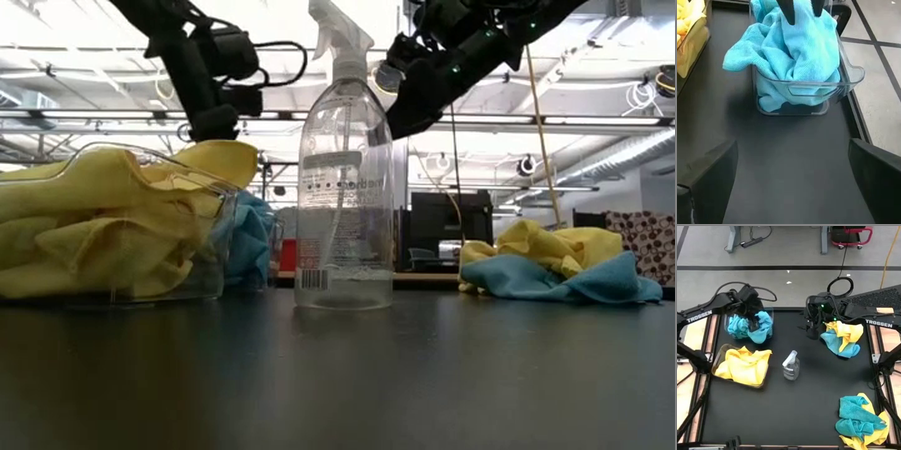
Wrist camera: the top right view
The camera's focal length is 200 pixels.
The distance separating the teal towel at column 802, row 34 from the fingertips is 0.220 m.
